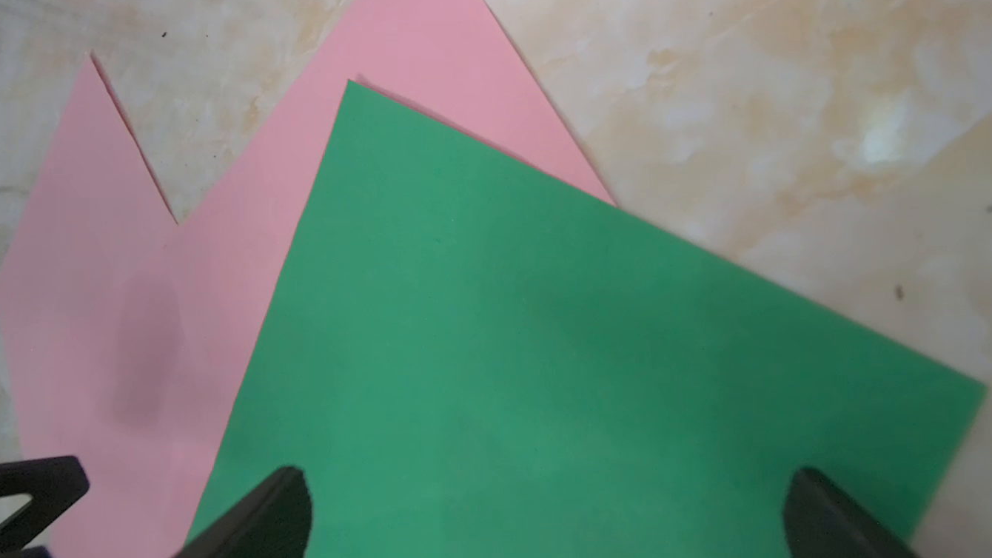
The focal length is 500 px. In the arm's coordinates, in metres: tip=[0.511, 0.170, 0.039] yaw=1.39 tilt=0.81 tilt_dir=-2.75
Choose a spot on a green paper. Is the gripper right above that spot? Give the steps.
Green paper: at (551, 400)
Going straight down, the gripper lands at: (600, 473)
Error right in the image ≈ -0.013 m
Error up in the image ≈ 0.015 m
Image right, in the arm's axes = (cos(yaw), sin(yaw)) = (cos(1.39), sin(1.39)) = (0.180, 0.984)
Image up, in the arm's axes = (-sin(yaw), cos(yaw)) = (-0.984, 0.180)
Move = error right × image right + error up × image up = -0.013 × (0.180, 0.984) + 0.015 × (-0.984, 0.180) = (-0.017, -0.010) m
Target = tip + move = (0.511, 0.170) + (-0.017, -0.010) = (0.494, 0.160) m
Distance to move = √((-0.017)² + (-0.010)²) = 0.01972 m
Lined up (within 0.02 m)? 0.01972 < 0.02, so yes
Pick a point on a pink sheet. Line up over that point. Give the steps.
Pink sheet: at (136, 376)
Going straight down, the gripper lands at: (600, 473)
Error right in the image ≈ -0.237 m
Error up in the image ≈ 0.008 m
Image right, in the arm's axes = (cos(yaw), sin(yaw)) = (cos(1.39), sin(1.39)) = (0.180, 0.984)
Image up, in the arm's axes = (-sin(yaw), cos(yaw)) = (-0.984, 0.180)
Move = error right × image right + error up × image up = -0.237 × (0.180, 0.984) + 0.008 × (-0.984, 0.180) = (-0.051, -0.232) m
Target = tip + move = (0.511, 0.170) + (-0.051, -0.232) = (0.460, -0.062) m
Distance to move = √((-0.051)² + (-0.232)²) = 0.238 m
Lined up to begin with (within 0.02 m)? 0.238 ≥ 0.02, so no
